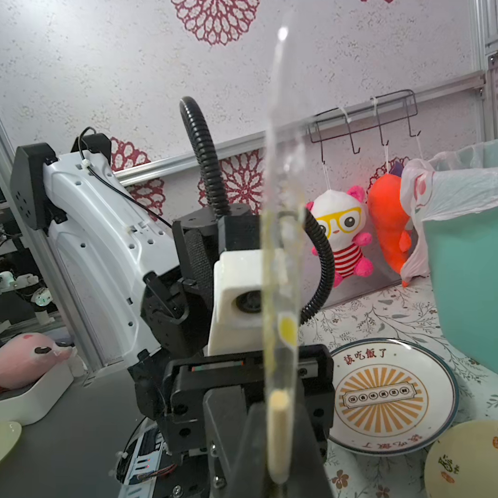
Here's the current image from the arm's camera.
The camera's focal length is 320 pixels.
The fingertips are 11 inches off the table.
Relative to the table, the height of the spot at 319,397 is 8 inches.
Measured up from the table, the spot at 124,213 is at 13 inches.
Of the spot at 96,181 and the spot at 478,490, the spot at 478,490 is lower.
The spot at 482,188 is 10 inches above the table.
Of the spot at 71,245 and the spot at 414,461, the spot at 71,245 is higher.
